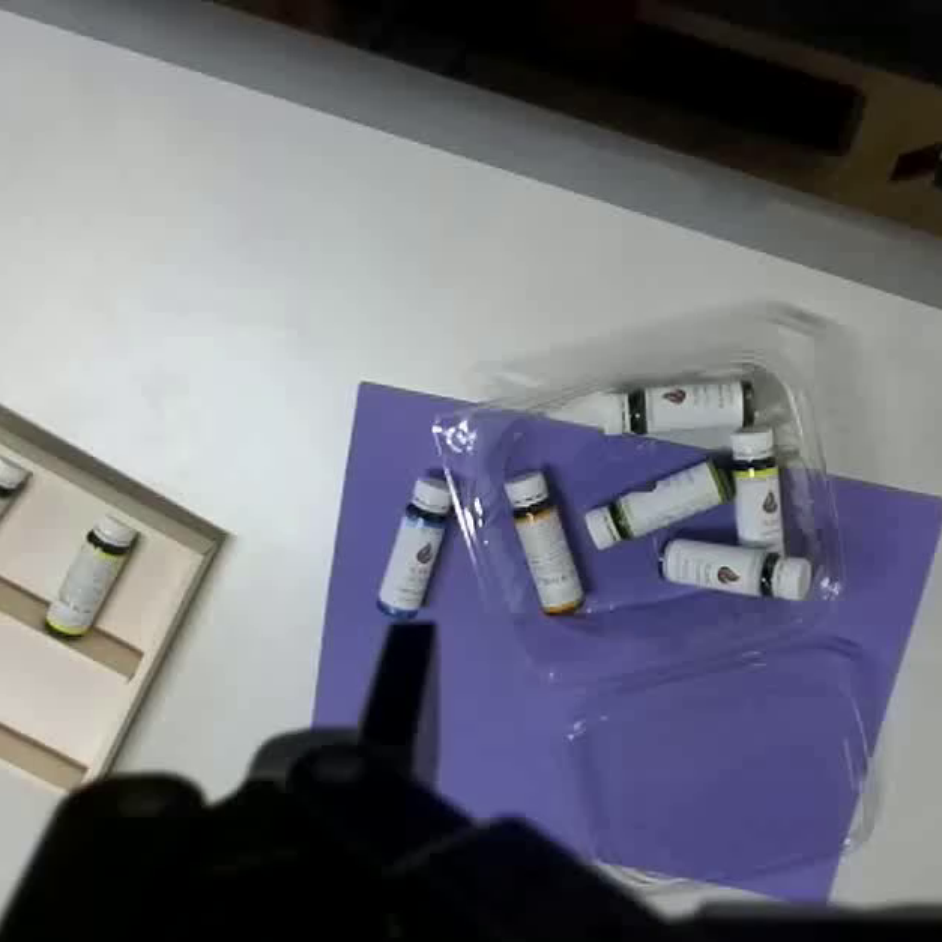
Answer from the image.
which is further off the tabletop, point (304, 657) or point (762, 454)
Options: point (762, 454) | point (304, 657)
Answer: point (762, 454)
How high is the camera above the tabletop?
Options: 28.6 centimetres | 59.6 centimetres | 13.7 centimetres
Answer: 59.6 centimetres
